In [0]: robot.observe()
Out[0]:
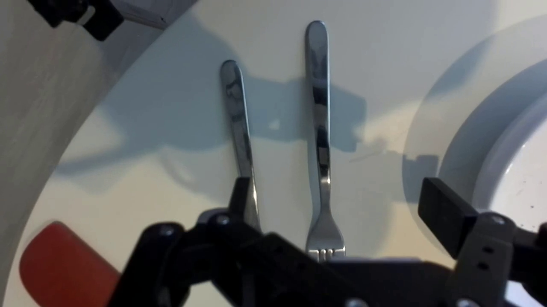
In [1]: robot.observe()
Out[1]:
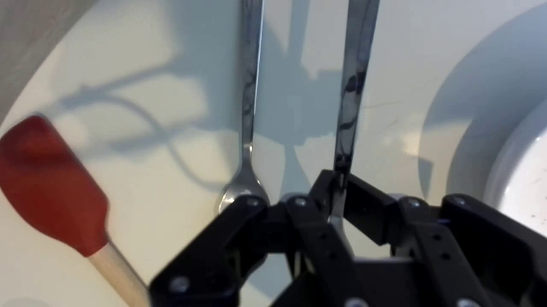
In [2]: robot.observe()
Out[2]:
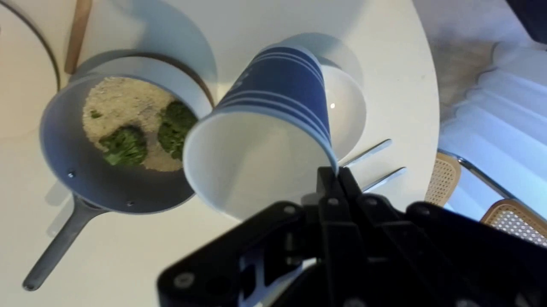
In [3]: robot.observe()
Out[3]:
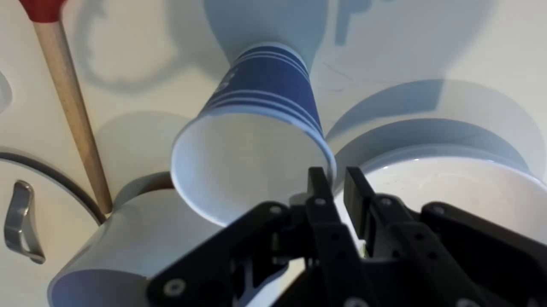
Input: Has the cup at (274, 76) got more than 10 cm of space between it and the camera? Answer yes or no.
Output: Yes.
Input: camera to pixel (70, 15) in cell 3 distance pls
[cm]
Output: 25.9 cm.
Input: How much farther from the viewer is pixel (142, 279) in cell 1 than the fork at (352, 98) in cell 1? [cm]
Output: 11.7 cm.
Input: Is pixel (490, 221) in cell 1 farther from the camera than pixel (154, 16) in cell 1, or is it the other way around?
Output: Pixel (154, 16) in cell 1.
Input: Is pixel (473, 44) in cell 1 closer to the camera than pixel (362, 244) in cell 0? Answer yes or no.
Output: Yes.
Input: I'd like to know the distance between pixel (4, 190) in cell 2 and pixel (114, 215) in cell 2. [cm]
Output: 17.6 cm.
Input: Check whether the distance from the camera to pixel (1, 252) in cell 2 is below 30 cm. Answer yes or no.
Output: No.
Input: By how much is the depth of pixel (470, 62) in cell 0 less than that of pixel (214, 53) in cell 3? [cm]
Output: 5.9 cm.
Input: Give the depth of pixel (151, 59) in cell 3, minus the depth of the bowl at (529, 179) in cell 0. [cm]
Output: 6.2 cm.
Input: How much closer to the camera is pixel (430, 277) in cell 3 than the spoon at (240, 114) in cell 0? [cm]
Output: 13.0 cm.
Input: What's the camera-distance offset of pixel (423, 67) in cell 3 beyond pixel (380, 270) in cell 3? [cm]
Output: 14.1 cm.
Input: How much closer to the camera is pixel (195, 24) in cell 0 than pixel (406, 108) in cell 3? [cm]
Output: 5.7 cm.
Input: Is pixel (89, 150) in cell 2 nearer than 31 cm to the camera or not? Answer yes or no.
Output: No.
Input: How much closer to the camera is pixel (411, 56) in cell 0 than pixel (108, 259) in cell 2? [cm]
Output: 44.2 cm.
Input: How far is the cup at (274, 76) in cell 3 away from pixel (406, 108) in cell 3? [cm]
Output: 13.2 cm.
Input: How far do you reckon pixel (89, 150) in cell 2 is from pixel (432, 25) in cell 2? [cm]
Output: 131.9 cm.
